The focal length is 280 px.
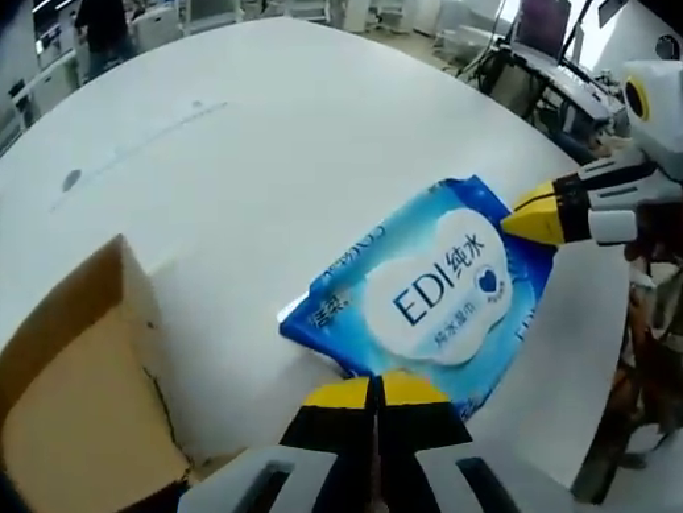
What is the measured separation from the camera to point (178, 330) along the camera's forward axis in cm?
16.3

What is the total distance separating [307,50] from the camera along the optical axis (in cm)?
45.8

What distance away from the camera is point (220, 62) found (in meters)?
0.410

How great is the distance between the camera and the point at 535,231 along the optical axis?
147 mm

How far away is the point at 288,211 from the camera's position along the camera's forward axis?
224 mm

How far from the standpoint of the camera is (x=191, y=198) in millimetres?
224

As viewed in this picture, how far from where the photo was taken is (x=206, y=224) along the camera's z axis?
21.0cm

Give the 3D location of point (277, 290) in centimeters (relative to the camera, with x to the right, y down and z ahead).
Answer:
(-4.4, 2.3, 18.7)

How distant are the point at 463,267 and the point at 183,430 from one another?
20.4 cm

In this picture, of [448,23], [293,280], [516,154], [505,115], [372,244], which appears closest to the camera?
[372,244]

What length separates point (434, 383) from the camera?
127 millimetres

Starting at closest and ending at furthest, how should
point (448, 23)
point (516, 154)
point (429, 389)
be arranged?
point (429, 389), point (516, 154), point (448, 23)

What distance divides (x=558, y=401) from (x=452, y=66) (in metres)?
2.441

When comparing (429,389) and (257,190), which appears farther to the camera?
(257,190)

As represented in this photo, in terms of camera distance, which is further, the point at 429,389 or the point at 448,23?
the point at 448,23

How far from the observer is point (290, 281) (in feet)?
0.631

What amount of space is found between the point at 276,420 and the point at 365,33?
14.409 ft

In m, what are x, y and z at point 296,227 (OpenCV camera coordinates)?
(-0.036, -0.023, 0.217)

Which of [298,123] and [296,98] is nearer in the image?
[298,123]

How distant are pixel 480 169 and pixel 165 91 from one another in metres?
0.508

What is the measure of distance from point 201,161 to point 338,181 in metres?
0.147

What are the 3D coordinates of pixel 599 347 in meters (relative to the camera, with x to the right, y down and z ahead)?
(0.252, 0.095, 0.176)

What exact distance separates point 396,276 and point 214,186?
0.188m
